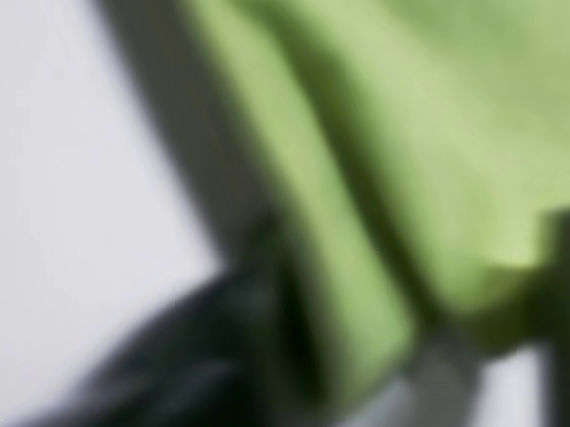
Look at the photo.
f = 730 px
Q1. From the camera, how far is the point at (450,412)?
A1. It's roughly 137 millimeters from the lens.

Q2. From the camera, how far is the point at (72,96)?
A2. It's roughly 111 millimeters from the lens.

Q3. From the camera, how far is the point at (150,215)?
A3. It's roughly 116 millimeters from the lens.

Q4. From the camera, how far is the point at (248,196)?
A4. It's roughly 117 millimeters from the lens.

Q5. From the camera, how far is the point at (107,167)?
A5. It's roughly 113 millimeters from the lens.

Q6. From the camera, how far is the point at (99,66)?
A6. It's roughly 112 millimeters from the lens.

